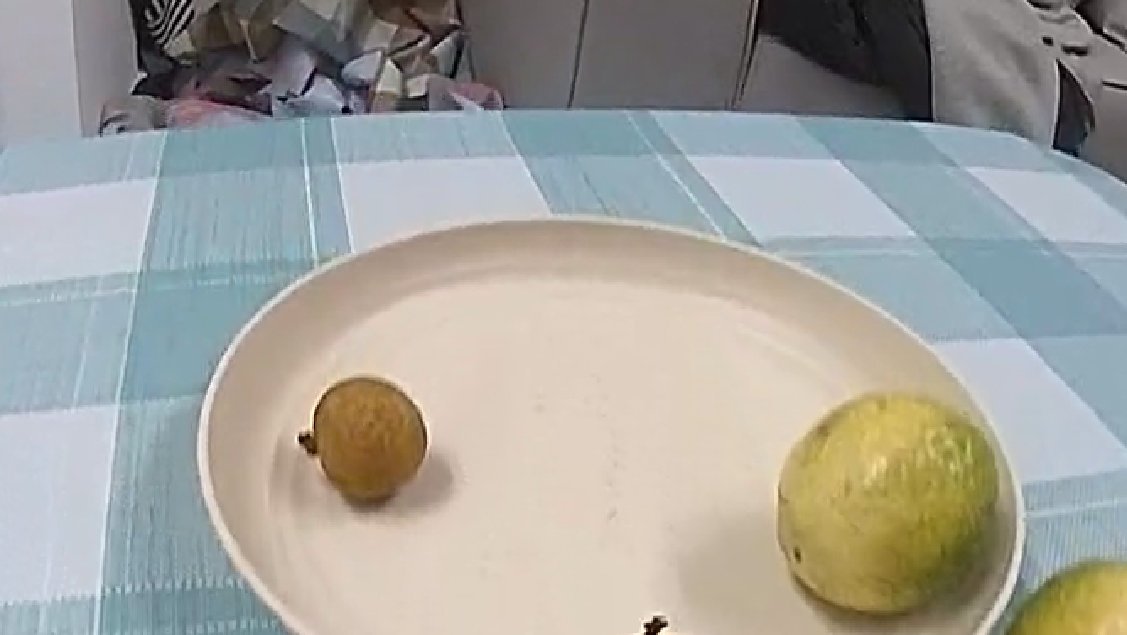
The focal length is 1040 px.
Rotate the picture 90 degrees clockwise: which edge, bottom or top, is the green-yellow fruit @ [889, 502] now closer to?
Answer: bottom
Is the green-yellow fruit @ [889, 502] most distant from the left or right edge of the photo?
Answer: left
